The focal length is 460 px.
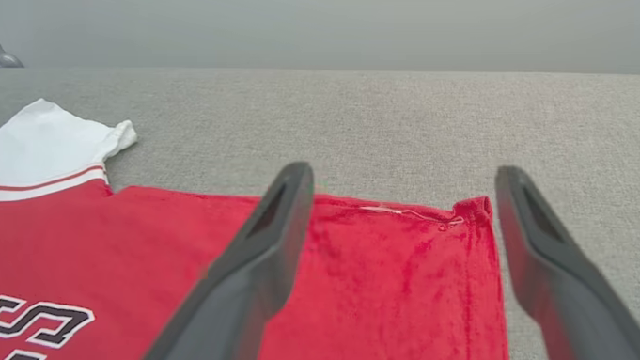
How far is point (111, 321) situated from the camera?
276 millimetres

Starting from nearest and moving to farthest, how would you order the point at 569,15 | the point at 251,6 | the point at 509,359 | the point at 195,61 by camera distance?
1. the point at 509,359
2. the point at 569,15
3. the point at 251,6
4. the point at 195,61

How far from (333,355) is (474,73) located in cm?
32.8

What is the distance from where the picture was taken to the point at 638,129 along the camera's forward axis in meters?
0.348

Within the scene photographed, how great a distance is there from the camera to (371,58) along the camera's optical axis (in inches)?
27.00

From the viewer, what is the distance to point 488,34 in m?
0.610

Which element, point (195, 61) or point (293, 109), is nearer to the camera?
point (293, 109)

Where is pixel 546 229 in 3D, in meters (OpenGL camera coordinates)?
(0.042, -0.010, -0.083)

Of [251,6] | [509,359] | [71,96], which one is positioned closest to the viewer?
[509,359]

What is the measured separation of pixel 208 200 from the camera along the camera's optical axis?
33.2cm

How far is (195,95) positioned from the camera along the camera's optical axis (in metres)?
0.457

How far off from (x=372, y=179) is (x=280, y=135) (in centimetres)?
9.4

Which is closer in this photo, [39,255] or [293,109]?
[39,255]

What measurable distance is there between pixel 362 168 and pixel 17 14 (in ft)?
2.470

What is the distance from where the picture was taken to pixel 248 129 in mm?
395

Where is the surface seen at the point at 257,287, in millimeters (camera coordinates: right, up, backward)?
(-10, -17, -79)

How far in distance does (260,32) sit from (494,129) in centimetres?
45.2

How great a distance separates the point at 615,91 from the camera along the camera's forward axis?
399 millimetres

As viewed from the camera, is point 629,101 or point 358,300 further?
point 629,101

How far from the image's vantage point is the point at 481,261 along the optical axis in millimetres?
263

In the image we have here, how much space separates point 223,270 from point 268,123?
0.327 metres

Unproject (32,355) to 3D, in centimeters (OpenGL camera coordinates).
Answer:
(-15.0, -9.2, -27.0)

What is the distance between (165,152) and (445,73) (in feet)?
0.910
